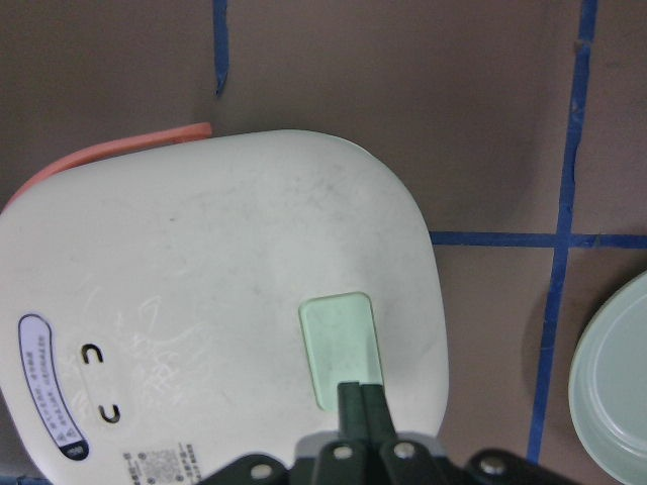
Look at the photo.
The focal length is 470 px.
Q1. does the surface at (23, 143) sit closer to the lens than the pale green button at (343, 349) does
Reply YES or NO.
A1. NO

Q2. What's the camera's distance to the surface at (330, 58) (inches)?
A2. about 12.6 in

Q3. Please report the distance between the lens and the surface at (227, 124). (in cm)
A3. about 33.5 cm

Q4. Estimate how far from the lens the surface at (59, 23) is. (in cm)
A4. about 32.8 cm

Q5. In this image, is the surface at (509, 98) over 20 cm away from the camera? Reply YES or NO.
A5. YES

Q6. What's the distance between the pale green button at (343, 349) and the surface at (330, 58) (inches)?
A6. about 8.8 in

